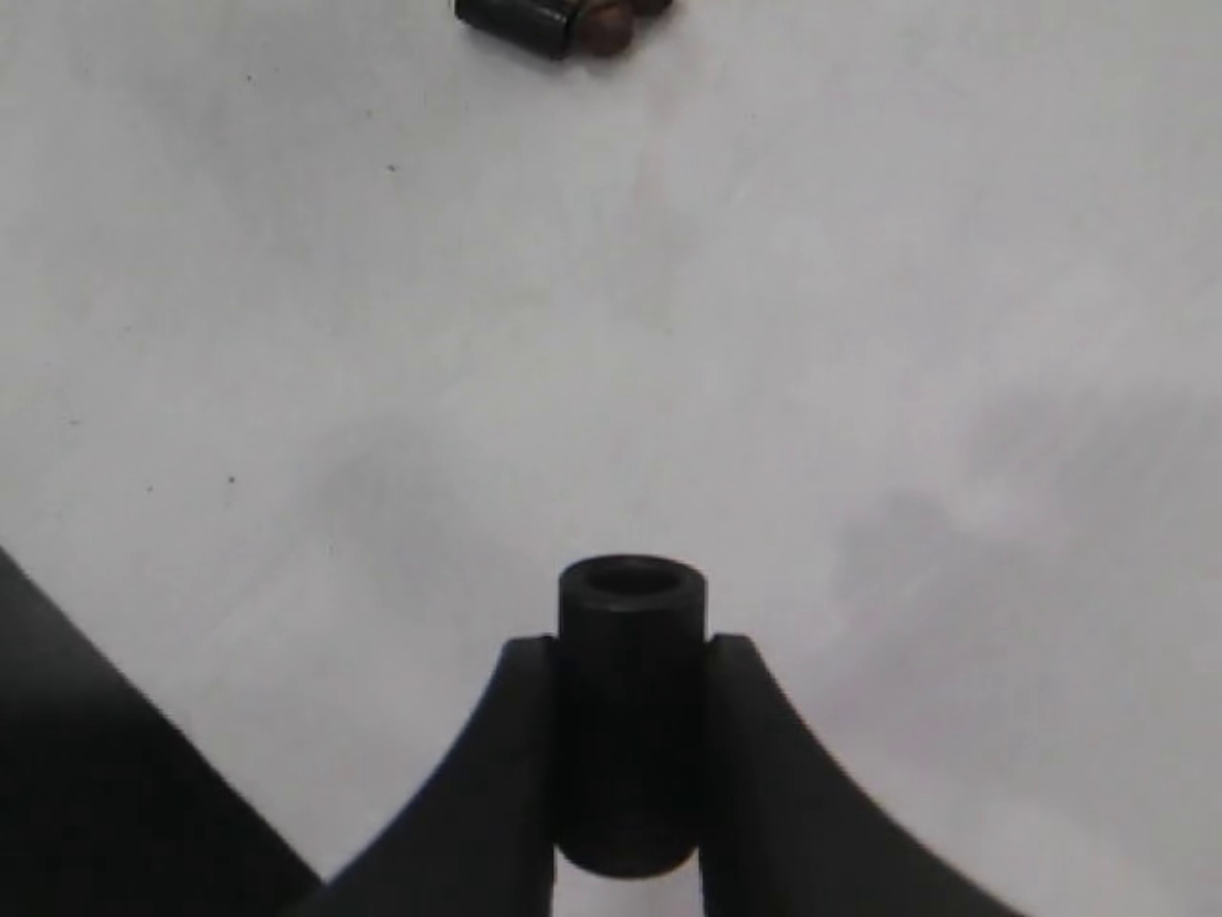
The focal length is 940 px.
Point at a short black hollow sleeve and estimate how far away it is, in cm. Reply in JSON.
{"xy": [631, 736], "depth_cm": 10.4}
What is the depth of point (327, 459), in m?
0.281
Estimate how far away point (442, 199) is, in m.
0.287
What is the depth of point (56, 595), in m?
0.276
